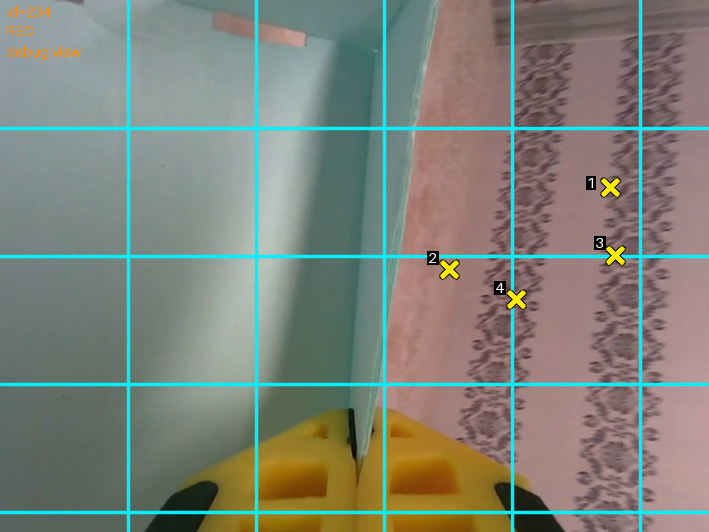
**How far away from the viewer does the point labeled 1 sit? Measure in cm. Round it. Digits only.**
55

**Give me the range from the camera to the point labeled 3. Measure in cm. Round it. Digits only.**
52

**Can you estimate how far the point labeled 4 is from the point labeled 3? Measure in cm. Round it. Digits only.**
13

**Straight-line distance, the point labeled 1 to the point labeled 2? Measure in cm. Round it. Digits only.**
24

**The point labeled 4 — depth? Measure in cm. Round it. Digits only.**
55

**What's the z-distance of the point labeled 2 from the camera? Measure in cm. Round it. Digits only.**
53

